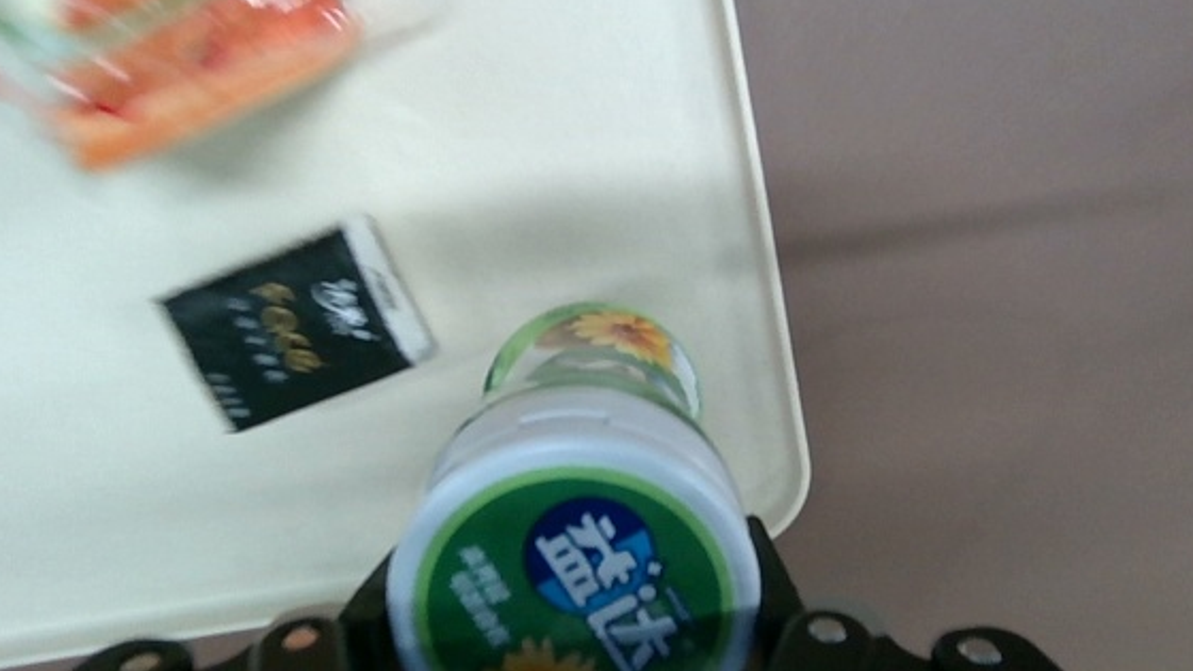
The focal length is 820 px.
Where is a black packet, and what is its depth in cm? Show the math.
Pixel: (299, 320)
Endpoints: (196, 370), (393, 288)
Size in pixels = sqrt((393 - 196)**2 + (370 - 288)**2) = 213 px
Physical size ~ 7.4 cm
Depth = focal length * physical size / size in pixels = 820 * 7.4 / 213 = 28.5 cm
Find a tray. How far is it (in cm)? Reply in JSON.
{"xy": [595, 73], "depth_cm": 27.8}
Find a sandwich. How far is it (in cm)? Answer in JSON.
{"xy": [199, 11], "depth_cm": 20.7}
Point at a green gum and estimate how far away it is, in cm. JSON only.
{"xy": [572, 608], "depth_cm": 11.7}
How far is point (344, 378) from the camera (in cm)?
28.1
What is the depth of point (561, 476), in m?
0.11
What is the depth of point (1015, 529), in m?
0.32
